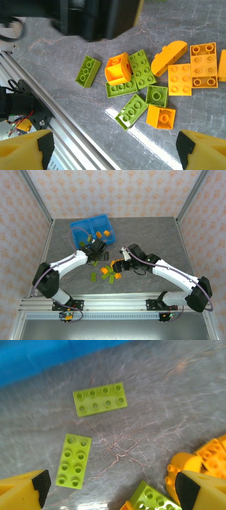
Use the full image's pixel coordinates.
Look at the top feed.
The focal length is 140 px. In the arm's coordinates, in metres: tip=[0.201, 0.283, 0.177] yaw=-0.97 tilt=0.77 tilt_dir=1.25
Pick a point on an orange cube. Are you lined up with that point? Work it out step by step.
Orange cube: pixel (160, 117)
Spot straight below the gripper: (160, 117)
Gap right in the picture ≈ 0.000 m
Gap up in the picture ≈ 0.000 m
Picture right, in the arm's axes = (cos(yaw), sin(yaw)) = (cos(-0.97), sin(-0.97)) = (0.565, -0.825)
Picture up, in the arm's axes = (-sin(yaw), cos(yaw)) = (0.825, 0.565)
Move = gap right * picture right + gap up * picture up = 0.000 * (0.565, -0.825) + 0.000 * (0.825, 0.565) = (0.000, 0.000) m
Target = tip + move = (0.201, 0.283) + (0.000, 0.000) = (0.201, 0.283) m
Distance to move = sqrt(0.000^2 + 0.000^2) = 0.000 m
Lined up (within 0.02 m)? 0.000 < 0.02, so yes
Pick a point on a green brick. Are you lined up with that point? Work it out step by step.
Green brick: pixel (133, 111)
Spot straight below the gripper: (160, 117)
Gap right in the picture ≈ -0.048 m
Gap up in the picture ≈ 0.006 m
Picture right, in the arm's axes = (cos(yaw), sin(yaw)) = (cos(-0.97), sin(-0.97)) = (0.565, -0.825)
Picture up, in the arm's axes = (-sin(yaw), cos(yaw)) = (0.825, 0.565)
Move = gap right * picture right + gap up * picture up = -0.048 * (0.565, -0.825) + 0.006 * (0.825, 0.565) = (-0.022, 0.043) m
Target = tip + move = (0.201, 0.283) + (-0.022, 0.043) = (0.179, 0.326) m
Distance to move = sqrt((-0.022)^2 + 0.043^2) = 0.048 m
Lined up (within 0.02 m)? 0.048 >= 0.02, so no
